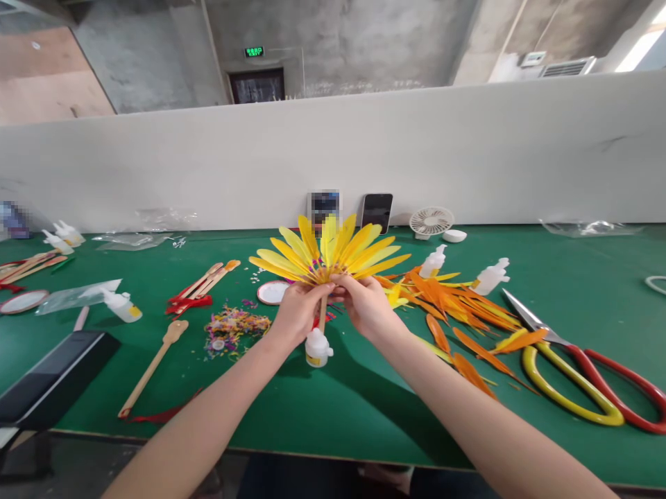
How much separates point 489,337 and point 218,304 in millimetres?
437

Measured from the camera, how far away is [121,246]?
0.57 metres

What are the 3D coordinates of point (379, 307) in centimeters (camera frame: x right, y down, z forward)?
(4.9, 8.5, 26.1)

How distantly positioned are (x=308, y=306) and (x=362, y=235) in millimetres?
129

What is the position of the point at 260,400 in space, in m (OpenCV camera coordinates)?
(-0.085, 0.240, 0.252)

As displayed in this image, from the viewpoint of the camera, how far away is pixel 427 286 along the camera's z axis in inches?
17.95

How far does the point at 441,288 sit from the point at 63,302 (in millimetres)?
740

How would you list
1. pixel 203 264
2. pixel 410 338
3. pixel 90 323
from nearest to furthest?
pixel 410 338 → pixel 90 323 → pixel 203 264

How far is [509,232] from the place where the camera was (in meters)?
0.73

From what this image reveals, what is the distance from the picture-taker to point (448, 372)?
0.24 m

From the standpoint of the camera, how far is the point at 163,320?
343 millimetres

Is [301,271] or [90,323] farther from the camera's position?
[90,323]

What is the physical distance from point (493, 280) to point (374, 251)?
0.902 feet

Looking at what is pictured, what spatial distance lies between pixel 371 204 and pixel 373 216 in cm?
4.7

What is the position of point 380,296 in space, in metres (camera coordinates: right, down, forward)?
(0.053, 0.073, 0.278)

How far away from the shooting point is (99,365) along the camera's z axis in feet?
0.84

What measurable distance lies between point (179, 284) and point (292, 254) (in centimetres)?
34.1

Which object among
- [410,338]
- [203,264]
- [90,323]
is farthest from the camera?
[203,264]

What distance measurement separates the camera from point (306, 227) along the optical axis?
0.27 metres

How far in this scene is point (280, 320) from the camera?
256 mm

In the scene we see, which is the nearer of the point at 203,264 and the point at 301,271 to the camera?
the point at 301,271

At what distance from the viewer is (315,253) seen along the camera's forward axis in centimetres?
28.3

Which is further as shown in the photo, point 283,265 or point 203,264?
point 203,264
